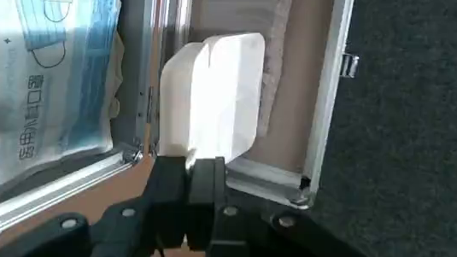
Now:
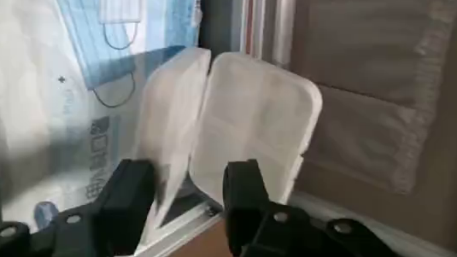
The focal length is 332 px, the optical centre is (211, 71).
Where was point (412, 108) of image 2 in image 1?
[267, 73]
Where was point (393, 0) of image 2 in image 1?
[254, 1]
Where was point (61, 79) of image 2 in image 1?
[6, 40]
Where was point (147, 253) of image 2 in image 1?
[70, 186]
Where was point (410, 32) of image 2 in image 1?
[264, 23]
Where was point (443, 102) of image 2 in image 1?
[283, 70]
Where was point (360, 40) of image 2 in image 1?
[235, 29]
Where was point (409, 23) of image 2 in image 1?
[264, 17]
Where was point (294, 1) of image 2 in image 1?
out of view
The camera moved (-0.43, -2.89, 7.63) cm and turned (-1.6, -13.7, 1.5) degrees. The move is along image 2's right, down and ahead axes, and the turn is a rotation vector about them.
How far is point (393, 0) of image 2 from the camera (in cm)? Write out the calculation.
In image 1: (254, 1)
Lens distortion: small
Corrected for the turn = (254, 1) rotated by (1.6, 13.7, -1.5) degrees = (337, -16)
Disparity in x = 337 − 393 = -56 px
Pixels from centre = 337 − 211 = 126 px
Depth = (focal length × move right − pixels from centre × move ahead) ÷ disparity = (332 × (-0.43) − 126 × 7.63) ÷ (-56) = (-142.76 − 961.38) ÷ (-56) = -1104.14 ÷ (-56) = 19.7 cm
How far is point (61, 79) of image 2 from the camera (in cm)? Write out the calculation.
In image 1: (6, 40)
Lens distortion: small
Corrected for the turn = (6, 40) rotated by (1.6, 13.7, -1.5) degrees = (102, 38)
Disparity in x = 102 − 61 = 41 px
Pixels from centre = 102 − 211 = -109 px
Depth = (focal length × move right − pixels from centre × move ahead) ÷ disparity = (332 × (-0.43) − (-109) × 7.63) ÷ 41 = (-142.76 − (-831.67)) ÷ 41 = 688.91 ÷ 41 = 16.8 cm
